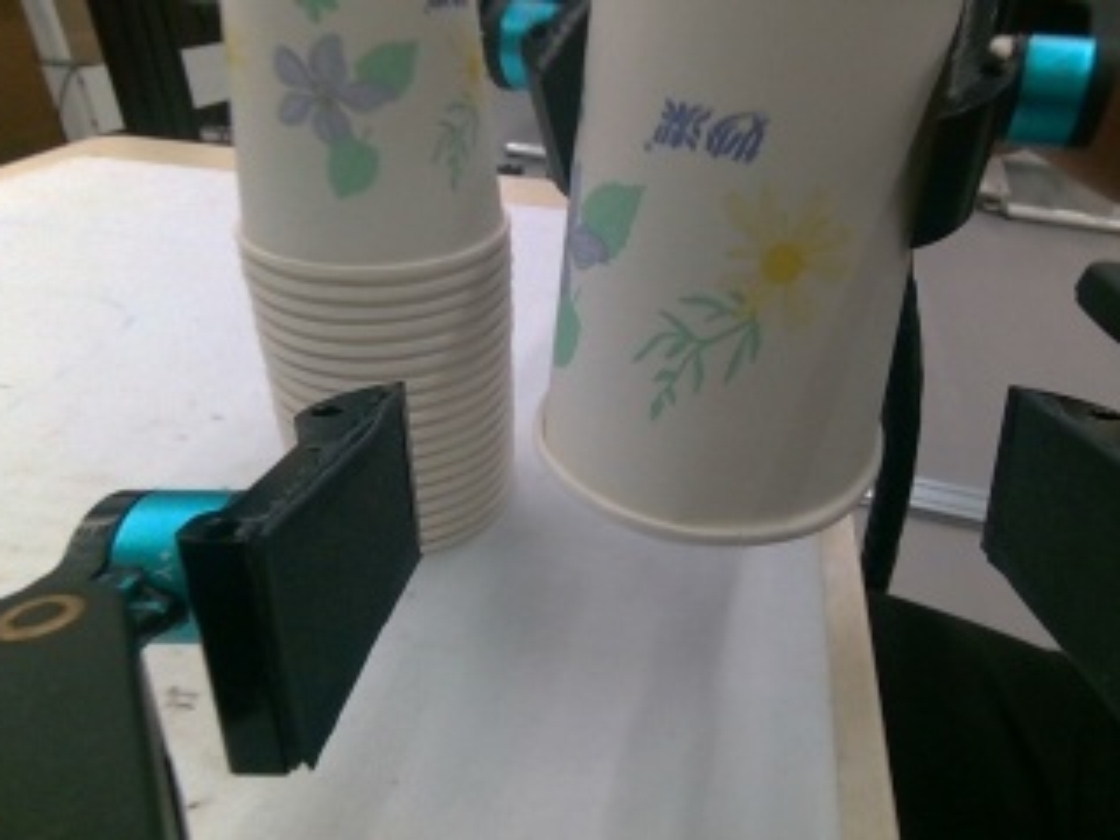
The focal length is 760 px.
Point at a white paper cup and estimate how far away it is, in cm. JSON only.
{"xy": [362, 134], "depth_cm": 17.0}
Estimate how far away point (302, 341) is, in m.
0.195
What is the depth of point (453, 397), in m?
0.211
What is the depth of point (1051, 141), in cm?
11.1
